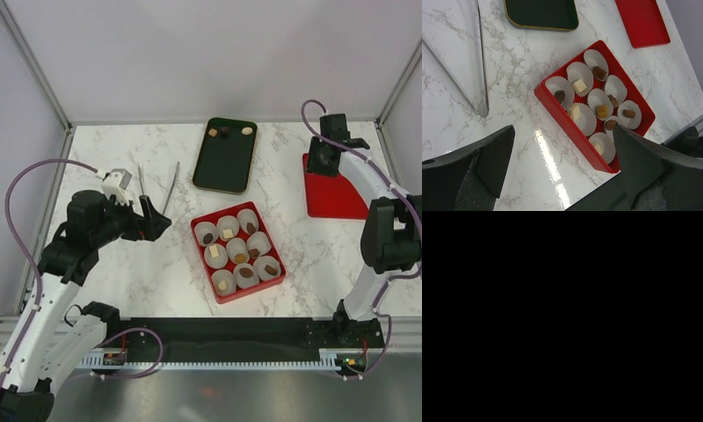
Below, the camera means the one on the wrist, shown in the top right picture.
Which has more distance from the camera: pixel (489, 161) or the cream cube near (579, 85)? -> cream cube near (579, 85)
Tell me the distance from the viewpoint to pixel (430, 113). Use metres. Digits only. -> 0.304
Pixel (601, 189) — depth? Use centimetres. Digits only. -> 41.0
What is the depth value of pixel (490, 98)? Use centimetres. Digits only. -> 34.9
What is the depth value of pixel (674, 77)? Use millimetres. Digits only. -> 612
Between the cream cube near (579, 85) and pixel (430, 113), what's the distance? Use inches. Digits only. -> 11.8
